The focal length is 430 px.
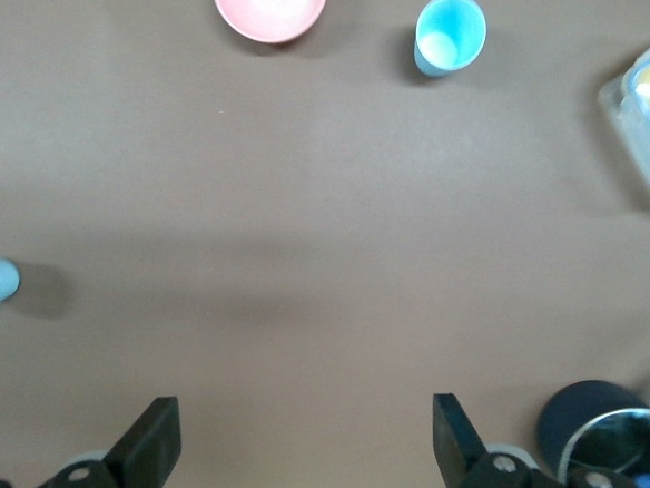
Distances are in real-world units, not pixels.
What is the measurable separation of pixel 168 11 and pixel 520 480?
24.37 inches

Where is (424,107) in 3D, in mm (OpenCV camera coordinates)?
(130, -178, 557)

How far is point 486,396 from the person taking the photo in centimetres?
60.5

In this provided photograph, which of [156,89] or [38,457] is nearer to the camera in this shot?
[156,89]

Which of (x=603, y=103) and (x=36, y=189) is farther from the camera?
(x=36, y=189)

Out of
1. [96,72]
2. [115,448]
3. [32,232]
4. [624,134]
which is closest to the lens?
[115,448]

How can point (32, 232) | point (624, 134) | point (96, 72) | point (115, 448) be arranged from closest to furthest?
1. point (115, 448)
2. point (624, 134)
3. point (96, 72)
4. point (32, 232)

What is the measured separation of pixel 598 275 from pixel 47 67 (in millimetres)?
783

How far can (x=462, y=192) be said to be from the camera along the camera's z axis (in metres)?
0.57

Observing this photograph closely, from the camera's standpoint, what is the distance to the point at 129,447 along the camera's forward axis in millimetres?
117

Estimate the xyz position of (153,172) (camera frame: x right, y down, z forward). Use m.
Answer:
(-0.229, -0.096, 0.580)

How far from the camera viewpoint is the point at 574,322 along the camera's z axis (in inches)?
23.08

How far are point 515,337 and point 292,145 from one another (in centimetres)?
40.5

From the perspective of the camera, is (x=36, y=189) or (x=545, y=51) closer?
(x=545, y=51)

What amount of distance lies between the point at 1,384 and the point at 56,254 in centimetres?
21.3

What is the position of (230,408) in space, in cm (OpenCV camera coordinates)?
(-13.5, 23.7, 62.3)

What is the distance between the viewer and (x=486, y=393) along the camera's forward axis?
605mm

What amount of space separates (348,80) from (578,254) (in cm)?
38.7

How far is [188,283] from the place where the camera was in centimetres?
60.0

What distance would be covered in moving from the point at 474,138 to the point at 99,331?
0.58 meters

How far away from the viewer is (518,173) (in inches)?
22.14

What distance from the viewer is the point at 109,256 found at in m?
0.60

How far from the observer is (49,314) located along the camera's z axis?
61.3 centimetres
